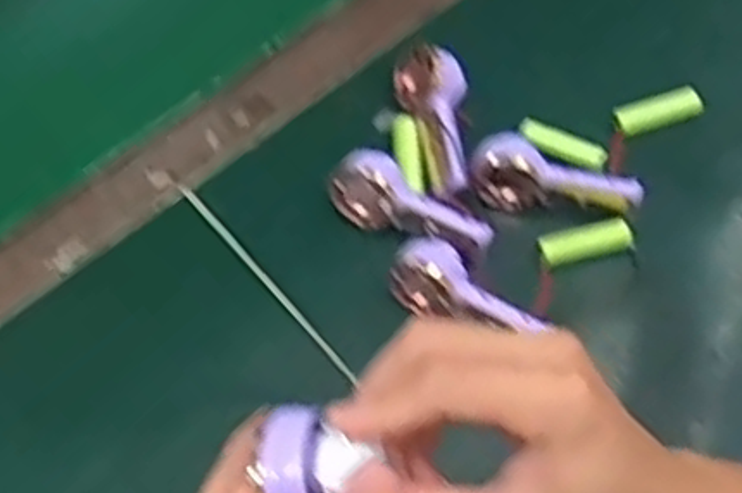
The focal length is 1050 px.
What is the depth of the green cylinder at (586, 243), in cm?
59.2
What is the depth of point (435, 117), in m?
0.61
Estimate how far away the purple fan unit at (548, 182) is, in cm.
60.0
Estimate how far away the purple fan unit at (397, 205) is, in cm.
59.6
